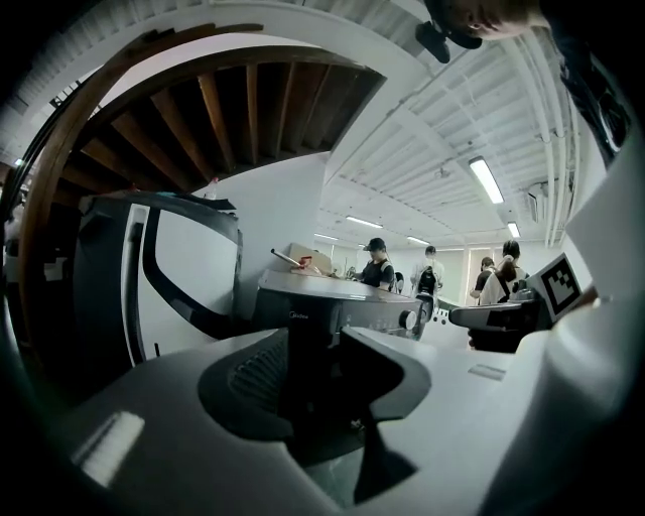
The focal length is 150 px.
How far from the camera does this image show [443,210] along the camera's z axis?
3.22m

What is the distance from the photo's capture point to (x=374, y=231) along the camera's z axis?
5564 millimetres

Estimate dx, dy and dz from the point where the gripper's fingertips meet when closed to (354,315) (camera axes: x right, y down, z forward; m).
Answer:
(0.081, 0.114, 0.280)

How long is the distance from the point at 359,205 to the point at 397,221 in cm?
155.7

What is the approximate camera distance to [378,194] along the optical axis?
3.28 metres

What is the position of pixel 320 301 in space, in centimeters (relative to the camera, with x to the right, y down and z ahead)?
(-0.1, 11.7, 36.4)

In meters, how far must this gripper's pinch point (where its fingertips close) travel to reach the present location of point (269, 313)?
0.27

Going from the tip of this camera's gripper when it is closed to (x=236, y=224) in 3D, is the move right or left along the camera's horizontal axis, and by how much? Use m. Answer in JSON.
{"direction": "left", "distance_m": 0.373}

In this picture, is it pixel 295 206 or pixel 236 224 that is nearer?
pixel 236 224

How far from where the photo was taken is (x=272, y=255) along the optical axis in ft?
6.06

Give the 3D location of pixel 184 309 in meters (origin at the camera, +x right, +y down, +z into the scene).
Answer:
(-0.429, 0.175, 0.367)

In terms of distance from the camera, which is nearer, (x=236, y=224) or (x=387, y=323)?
(x=387, y=323)

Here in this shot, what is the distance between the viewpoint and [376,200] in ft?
11.74

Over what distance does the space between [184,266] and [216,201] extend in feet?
1.08

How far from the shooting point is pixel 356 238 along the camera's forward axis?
5.99 m

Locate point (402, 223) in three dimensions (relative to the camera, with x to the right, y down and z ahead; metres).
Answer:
(2.698, -1.041, 4.659)

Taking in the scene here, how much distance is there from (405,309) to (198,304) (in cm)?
69.4

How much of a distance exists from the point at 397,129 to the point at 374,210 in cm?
273.8

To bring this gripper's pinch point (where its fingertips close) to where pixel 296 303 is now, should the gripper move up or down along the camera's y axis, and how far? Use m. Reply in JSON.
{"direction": "down", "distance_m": 0.065}

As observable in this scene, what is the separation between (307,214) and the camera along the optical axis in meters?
2.03

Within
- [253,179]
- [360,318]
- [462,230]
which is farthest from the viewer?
[462,230]

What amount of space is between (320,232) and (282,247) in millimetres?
4076

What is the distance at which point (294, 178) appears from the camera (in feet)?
6.25

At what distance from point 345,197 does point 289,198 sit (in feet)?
7.23

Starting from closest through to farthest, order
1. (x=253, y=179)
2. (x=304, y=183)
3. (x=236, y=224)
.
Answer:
(x=236, y=224), (x=253, y=179), (x=304, y=183)

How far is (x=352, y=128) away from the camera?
54.58 inches
